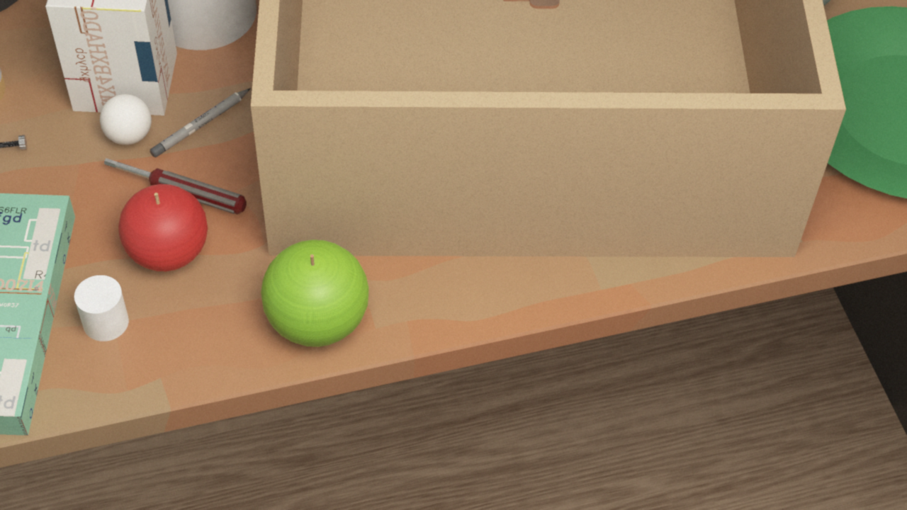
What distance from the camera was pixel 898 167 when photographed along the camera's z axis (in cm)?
122.8

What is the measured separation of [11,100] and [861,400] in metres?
1.301

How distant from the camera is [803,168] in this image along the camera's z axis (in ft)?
3.594

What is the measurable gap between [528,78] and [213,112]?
0.259 m

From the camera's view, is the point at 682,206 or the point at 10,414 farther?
the point at 682,206

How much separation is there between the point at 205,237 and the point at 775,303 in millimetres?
1248

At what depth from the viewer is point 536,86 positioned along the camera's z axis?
1.275m

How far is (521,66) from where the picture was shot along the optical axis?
1.288 m

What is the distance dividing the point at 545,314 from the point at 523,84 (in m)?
0.225

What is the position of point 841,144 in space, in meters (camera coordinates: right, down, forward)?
(0.309, -0.088, 1.236)

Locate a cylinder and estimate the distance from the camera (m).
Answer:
(101, 308), 1.096 m

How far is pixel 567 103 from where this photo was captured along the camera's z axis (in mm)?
1042

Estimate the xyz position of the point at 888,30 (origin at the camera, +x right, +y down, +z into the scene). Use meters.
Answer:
(0.368, -0.190, 1.311)

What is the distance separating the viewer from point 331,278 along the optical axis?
107.7 cm

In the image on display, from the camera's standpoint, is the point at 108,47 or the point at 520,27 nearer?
the point at 108,47

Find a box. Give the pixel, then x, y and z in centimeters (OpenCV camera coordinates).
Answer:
(114, 50), at (-26.0, -15.7, 119.1)

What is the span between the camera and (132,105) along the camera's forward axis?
1206 millimetres

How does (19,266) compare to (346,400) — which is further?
(346,400)

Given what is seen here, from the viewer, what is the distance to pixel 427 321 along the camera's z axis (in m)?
1.140
